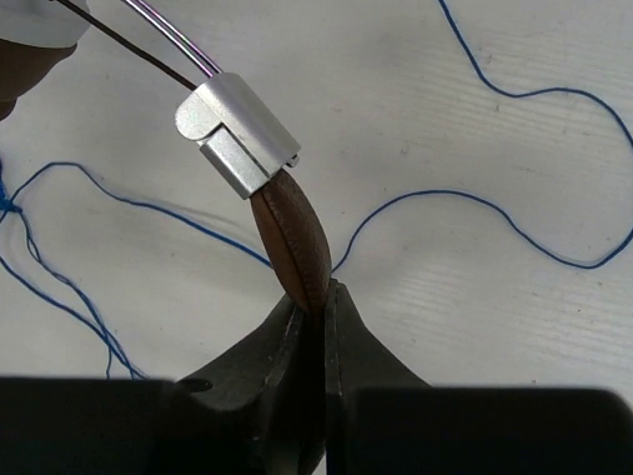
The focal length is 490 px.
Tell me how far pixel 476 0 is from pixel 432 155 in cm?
7.2

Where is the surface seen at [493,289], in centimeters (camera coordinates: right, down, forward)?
(8.8, 2.6, 23.8)

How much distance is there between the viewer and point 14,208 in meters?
0.331

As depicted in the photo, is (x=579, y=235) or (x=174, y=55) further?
(x=174, y=55)

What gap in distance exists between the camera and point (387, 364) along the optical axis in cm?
8.4

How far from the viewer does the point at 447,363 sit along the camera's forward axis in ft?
0.830

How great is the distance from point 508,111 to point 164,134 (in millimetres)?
187

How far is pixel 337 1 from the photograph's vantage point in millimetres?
238

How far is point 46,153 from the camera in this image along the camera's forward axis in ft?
1.036

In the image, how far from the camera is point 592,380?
0.230m

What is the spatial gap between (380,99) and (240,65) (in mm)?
78

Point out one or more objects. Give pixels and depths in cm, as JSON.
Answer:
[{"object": "headband", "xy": [292, 236], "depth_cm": 11.7}]

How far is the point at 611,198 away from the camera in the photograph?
21.3 cm

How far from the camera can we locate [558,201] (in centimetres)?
22.1

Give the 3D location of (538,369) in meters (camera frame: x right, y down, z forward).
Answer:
(0.111, 0.066, 0.238)

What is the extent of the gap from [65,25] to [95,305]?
231 mm

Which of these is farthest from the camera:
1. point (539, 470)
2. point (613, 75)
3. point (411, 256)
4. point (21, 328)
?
point (21, 328)

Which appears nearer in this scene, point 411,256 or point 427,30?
point 427,30
